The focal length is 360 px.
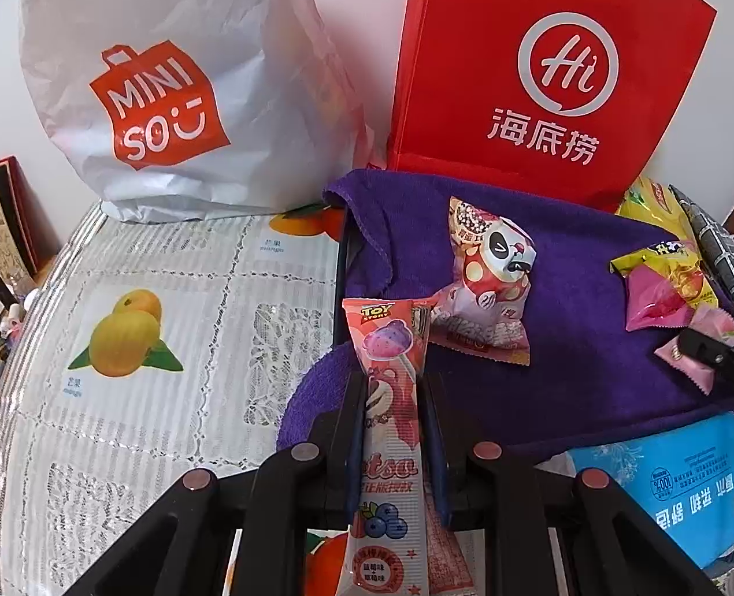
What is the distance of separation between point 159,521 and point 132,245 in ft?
0.806

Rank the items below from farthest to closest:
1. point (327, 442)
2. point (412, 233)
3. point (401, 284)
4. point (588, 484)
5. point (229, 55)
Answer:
point (412, 233) → point (401, 284) → point (229, 55) → point (327, 442) → point (588, 484)

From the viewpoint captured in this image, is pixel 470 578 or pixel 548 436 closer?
pixel 470 578

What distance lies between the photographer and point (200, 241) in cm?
24.4

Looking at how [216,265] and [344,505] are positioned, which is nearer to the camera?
[344,505]

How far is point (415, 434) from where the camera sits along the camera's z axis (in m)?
0.096

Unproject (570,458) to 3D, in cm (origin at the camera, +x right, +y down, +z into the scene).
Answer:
(8.0, 6.5, 11.4)

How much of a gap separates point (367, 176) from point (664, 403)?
11.11 inches

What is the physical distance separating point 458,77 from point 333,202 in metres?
0.129

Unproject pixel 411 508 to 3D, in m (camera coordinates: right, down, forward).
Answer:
(0.011, 0.056, 0.082)

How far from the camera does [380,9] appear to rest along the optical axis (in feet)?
0.806

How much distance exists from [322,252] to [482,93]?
161 millimetres

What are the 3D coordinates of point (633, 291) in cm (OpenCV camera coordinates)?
(21.6, -0.4, 23.1)

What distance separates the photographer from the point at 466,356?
20.0 centimetres

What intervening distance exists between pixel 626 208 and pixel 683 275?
11.0cm

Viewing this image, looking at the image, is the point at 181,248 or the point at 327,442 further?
the point at 181,248

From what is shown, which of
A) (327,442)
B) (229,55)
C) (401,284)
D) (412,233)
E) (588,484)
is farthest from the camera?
(412,233)

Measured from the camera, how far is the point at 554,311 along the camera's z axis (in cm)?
23.0

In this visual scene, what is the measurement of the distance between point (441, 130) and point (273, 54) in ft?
0.439

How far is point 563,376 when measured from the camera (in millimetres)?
196

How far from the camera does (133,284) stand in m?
0.212

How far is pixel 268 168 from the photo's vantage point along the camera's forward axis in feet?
0.729

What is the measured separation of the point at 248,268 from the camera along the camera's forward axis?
23.0 centimetres
